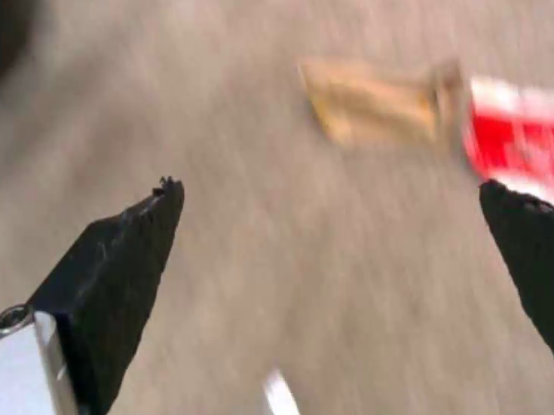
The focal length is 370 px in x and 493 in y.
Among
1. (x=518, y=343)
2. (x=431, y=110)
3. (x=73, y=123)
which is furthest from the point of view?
(x=73, y=123)

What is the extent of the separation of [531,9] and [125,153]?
1.985ft

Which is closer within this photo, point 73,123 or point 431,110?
point 431,110

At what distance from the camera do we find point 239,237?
40.7cm

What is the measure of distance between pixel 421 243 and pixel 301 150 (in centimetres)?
16.4

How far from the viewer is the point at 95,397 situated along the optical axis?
0.269 ft

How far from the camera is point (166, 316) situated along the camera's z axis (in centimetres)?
37.7

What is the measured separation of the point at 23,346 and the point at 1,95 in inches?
23.44

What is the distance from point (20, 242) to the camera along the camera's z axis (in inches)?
17.01

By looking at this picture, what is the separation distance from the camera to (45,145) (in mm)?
491

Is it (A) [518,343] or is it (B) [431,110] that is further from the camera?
(B) [431,110]

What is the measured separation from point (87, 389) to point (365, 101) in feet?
1.267

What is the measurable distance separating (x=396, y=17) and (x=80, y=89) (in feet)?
1.533

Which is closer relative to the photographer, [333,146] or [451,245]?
[451,245]

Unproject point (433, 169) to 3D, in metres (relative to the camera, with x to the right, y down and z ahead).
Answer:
(0.185, -0.033, 0.418)

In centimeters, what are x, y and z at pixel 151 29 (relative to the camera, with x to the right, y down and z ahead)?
(-19.3, -20.6, 57.3)

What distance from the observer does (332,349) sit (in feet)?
1.139

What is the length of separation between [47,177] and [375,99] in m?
0.404

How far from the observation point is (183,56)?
542mm

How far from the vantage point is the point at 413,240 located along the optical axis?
383 mm

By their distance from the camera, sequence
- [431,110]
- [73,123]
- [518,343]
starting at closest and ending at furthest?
[518,343], [431,110], [73,123]

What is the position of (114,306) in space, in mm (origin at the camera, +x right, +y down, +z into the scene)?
(-38, 17, 89)

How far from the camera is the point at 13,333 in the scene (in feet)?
0.235
